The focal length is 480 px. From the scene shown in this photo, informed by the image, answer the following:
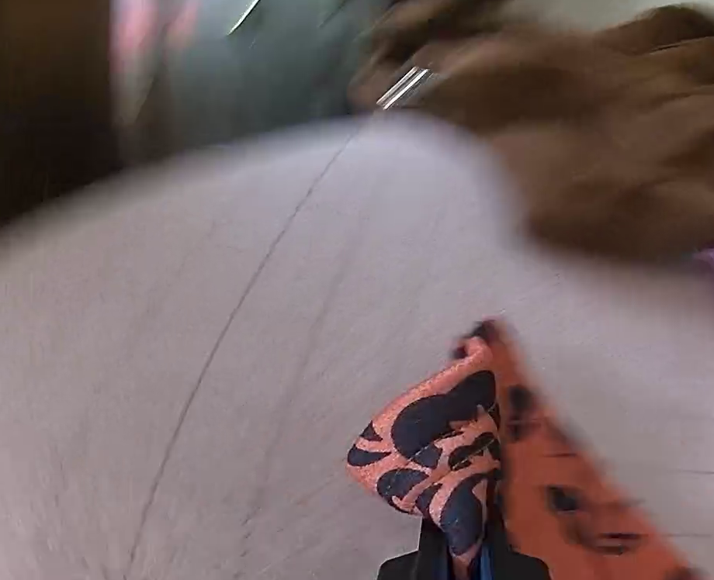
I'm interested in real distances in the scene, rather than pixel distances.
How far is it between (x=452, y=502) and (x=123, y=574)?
0.393ft

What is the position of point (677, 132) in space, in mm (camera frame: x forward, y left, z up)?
(297, -233, 137)

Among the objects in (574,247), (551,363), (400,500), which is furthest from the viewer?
(574,247)

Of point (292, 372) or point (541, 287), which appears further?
point (541, 287)

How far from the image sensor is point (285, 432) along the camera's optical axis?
17.6 centimetres

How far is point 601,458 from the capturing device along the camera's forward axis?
184mm

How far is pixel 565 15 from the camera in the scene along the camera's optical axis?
2.283 ft

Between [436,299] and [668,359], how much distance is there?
0.15 meters

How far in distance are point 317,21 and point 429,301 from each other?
0.52m

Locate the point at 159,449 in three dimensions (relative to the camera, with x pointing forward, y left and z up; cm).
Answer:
(16.6, 7.8, -5.6)

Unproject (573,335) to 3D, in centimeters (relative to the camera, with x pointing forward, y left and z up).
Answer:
(23.7, -11.5, -2.2)

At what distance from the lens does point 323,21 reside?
0.58 meters

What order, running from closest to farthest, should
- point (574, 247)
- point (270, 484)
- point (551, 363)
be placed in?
1. point (270, 484)
2. point (551, 363)
3. point (574, 247)

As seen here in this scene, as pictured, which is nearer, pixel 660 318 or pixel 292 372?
pixel 292 372

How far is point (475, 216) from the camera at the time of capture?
29.3cm

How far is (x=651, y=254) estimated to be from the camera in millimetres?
299

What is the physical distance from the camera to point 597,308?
25.7 centimetres

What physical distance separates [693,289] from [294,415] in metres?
0.30

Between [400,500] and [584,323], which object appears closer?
[400,500]

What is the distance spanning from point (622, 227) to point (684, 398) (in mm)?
125

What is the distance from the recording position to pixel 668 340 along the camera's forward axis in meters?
0.25

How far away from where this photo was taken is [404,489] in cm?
10.1

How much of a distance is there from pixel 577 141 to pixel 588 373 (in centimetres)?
16.7
